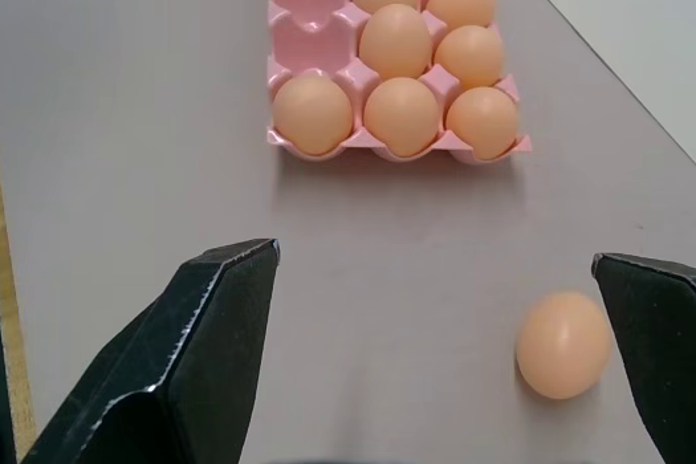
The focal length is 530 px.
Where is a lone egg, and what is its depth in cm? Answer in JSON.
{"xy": [564, 345], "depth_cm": 21.2}
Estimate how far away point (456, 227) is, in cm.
27.0
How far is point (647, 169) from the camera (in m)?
0.326
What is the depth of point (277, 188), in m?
0.265
